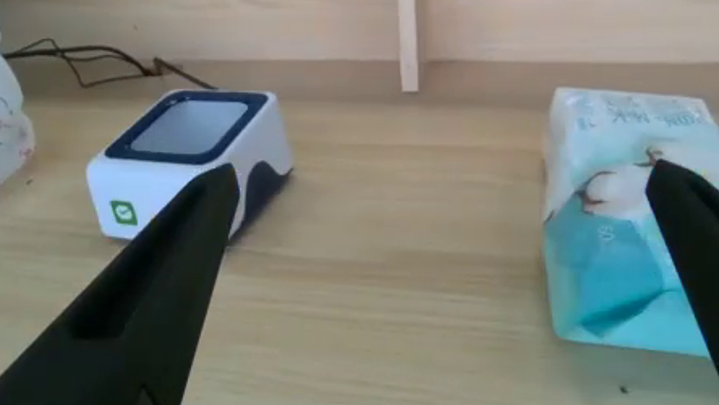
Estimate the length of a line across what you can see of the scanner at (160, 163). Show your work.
True size ≈ 13.8 cm
Edges: (88, 165), (292, 162)
Size in pixels = sqrt((292 - 88)^2 + (165 - 162)^2) = 204 px
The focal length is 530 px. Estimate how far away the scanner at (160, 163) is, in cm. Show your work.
Depth = focal length * true size / size in pixels = 530 * 13.8 / 204 = 35.9 cm
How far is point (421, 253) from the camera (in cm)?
33.0
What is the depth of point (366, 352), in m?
0.27
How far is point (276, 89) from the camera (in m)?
0.59
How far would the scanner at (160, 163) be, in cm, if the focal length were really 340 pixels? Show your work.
Depth = focal length * true size / size in pixels = 340 * 13.8 / 204 = 23.0 cm
